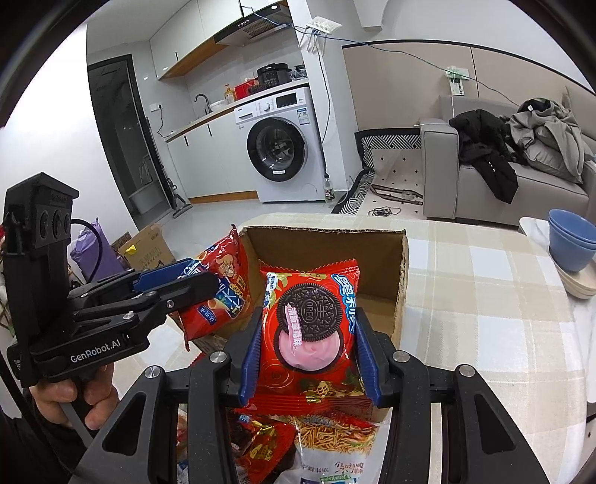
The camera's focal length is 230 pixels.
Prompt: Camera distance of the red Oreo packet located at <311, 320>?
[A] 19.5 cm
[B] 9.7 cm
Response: B

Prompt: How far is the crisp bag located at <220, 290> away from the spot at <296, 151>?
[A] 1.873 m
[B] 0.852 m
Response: A

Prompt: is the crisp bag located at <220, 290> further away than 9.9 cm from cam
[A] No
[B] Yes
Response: B

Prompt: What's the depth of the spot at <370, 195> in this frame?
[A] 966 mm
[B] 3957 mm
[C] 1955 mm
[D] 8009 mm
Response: C

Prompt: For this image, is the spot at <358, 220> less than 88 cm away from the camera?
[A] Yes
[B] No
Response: A

